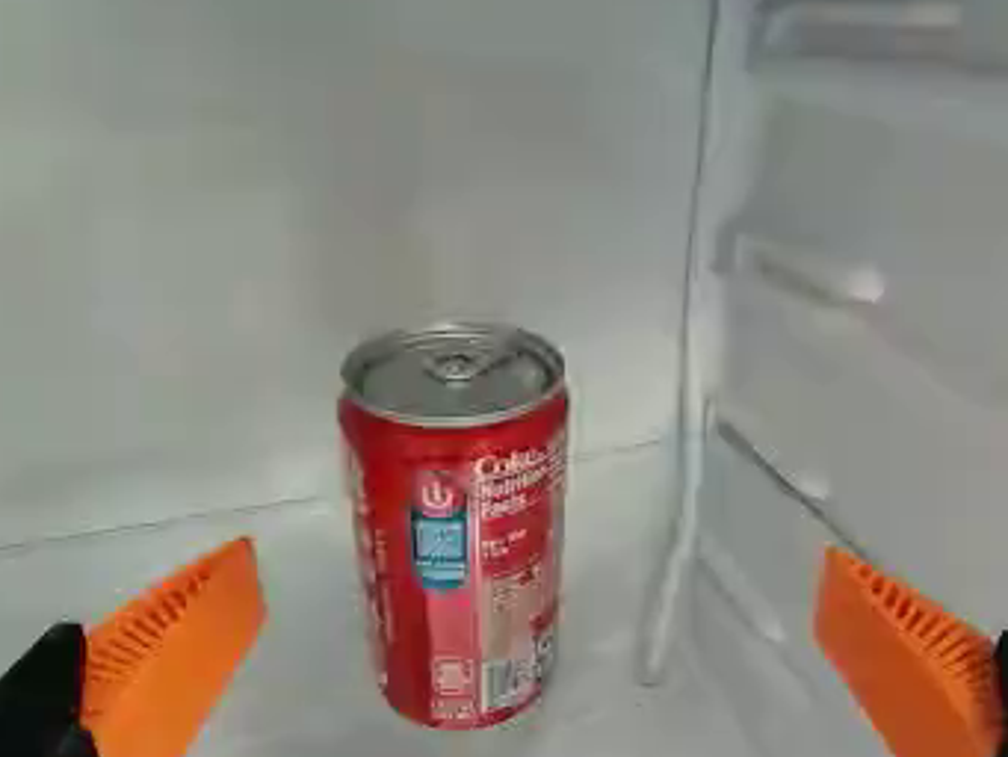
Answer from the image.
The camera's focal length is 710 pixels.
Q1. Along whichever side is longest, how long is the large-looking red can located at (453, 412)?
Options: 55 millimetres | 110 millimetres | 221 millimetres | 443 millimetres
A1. 110 millimetres

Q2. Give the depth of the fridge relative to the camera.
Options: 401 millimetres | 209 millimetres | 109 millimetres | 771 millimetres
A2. 209 millimetres

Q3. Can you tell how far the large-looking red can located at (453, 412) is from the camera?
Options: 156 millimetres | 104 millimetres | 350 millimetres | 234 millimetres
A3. 156 millimetres

